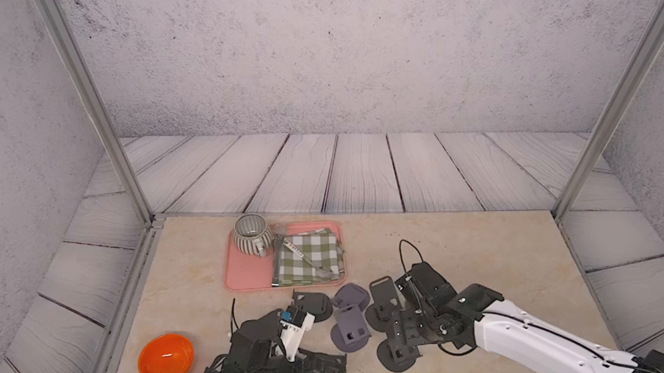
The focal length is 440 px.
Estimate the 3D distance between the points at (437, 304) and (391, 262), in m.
0.479
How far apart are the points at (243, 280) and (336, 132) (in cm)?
43.4
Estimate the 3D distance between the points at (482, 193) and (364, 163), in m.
0.353
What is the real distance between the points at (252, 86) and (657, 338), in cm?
102.9
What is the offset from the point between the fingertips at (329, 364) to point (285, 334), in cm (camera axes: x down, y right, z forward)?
-6.9, -7.9, -6.4
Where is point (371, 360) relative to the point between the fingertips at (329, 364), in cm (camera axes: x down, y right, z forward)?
2.2, 9.1, 11.5
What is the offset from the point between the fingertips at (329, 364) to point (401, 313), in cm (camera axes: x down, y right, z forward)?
-10.4, 12.9, -5.2
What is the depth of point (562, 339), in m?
0.517
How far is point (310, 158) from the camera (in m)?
1.141
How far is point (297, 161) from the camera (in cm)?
113.9
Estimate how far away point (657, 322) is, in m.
0.918
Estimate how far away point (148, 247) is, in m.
1.195
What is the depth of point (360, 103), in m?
1.022
